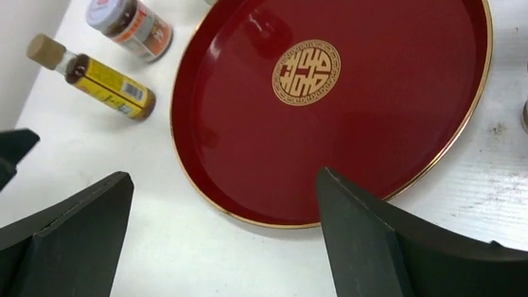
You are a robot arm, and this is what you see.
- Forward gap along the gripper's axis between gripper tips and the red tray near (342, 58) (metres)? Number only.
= 0.188
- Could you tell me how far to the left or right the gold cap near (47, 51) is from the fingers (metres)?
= 0.181 to the left
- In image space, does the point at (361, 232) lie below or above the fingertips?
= below
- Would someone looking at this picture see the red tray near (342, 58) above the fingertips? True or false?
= true
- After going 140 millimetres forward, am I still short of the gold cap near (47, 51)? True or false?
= true
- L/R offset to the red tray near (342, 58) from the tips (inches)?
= 4.1 to the right
